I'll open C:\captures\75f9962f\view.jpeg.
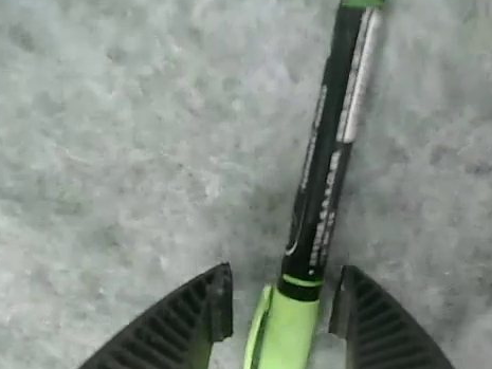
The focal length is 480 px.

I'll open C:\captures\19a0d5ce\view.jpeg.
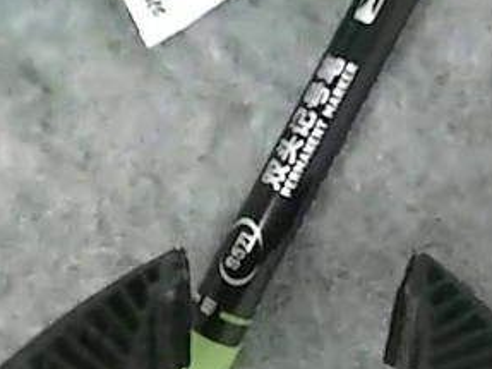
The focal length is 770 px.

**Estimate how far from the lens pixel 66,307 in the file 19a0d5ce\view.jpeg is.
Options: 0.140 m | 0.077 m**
0.140 m

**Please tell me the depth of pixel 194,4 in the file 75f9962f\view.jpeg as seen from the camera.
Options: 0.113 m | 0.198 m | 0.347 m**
0.113 m

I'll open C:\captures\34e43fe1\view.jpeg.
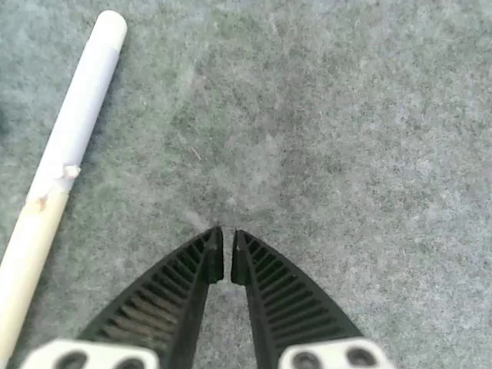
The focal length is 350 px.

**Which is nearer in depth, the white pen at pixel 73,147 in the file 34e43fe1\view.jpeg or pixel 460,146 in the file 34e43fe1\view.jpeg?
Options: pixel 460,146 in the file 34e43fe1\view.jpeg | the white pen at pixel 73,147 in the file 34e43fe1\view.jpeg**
the white pen at pixel 73,147 in the file 34e43fe1\view.jpeg

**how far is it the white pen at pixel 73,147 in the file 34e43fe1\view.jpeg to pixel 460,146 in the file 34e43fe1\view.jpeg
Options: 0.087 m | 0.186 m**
0.186 m

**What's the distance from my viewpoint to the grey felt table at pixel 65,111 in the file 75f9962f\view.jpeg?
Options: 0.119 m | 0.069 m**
0.119 m

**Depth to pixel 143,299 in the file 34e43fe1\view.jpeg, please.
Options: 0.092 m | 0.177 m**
0.092 m

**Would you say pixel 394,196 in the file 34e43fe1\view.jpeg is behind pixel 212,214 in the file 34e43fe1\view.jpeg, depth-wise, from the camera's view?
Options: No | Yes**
Yes

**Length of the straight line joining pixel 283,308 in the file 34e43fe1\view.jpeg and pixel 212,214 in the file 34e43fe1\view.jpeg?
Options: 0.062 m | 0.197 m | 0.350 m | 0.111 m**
0.062 m

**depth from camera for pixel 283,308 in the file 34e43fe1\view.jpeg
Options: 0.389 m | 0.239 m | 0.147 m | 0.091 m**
0.091 m

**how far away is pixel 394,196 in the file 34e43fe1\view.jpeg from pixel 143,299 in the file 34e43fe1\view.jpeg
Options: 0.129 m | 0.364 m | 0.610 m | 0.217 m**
0.129 m

